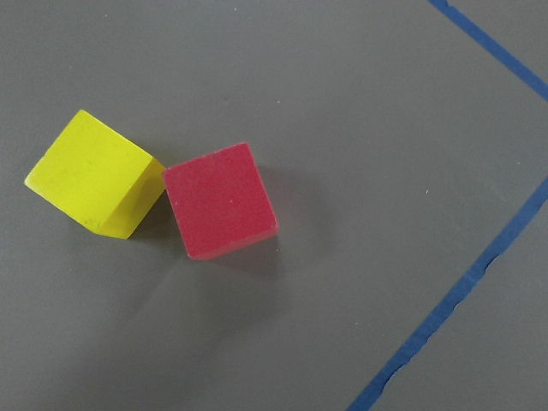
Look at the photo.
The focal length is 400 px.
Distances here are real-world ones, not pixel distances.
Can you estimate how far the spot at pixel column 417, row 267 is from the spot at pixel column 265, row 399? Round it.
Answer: 5 in
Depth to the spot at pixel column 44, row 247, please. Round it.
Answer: 10 in
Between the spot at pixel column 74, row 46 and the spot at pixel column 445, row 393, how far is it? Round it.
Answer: 13 in
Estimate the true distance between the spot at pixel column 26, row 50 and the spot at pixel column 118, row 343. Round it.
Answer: 8 in
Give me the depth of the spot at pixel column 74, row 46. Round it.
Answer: 11 in
